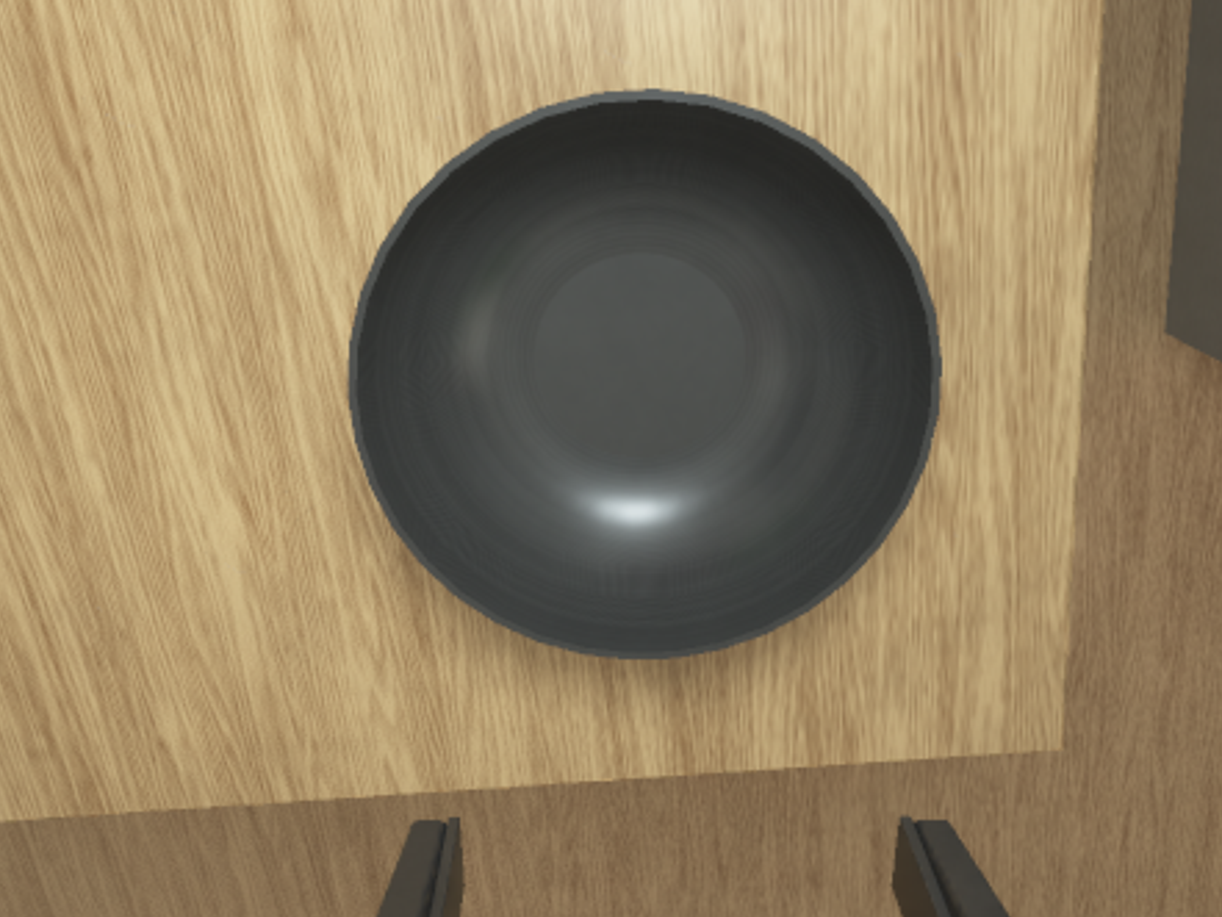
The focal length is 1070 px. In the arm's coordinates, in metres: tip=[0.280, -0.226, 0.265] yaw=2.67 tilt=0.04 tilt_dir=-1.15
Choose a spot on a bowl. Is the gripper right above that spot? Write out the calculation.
Bowl: at (644, 375)
Spot straight below the gripper: (648, 356)
Offset right in the picture ≈ -0.002 m
Offset up in the picture ≈ -0.007 m
Picture right, in the arm's axes = (cos(yaw), sin(yaw)) = (cos(2.67), sin(2.67)) = (-0.891, 0.454)
Picture up, in the arm's axes = (-sin(yaw), cos(yaw)) = (-0.454, -0.891)
Move = offset right × picture right + offset up × picture up = -0.002 × (-0.891, 0.454) + (-0.007) × (-0.454, -0.891) = (0.005, 0.005) m
Target = tip + move = (0.280, -0.226) + (0.005, 0.005) = (0.285, -0.221) m
Length of the move = √(0.005² + 0.005²) = 0.007 m
Lined up (within 0.02 m)? 0.007 < 0.02, so yes
